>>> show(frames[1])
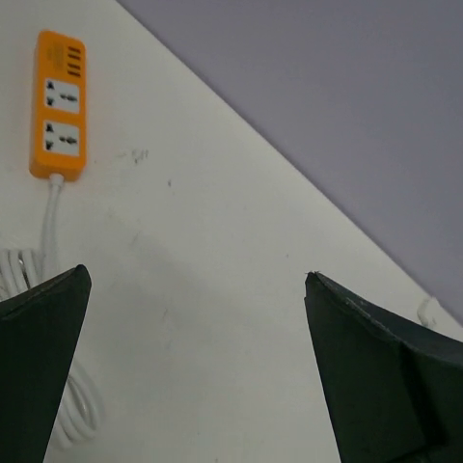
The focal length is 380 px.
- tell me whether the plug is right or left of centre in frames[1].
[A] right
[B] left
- [B]
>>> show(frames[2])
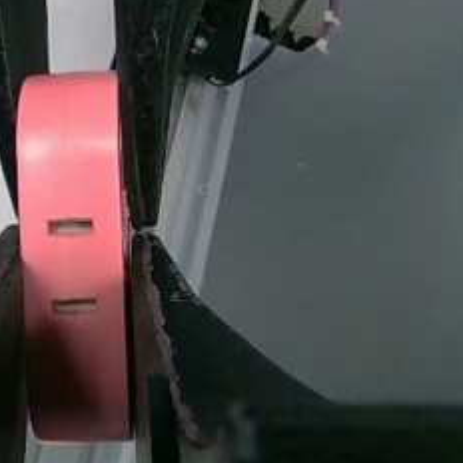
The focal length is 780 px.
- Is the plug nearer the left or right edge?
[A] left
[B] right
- [A]
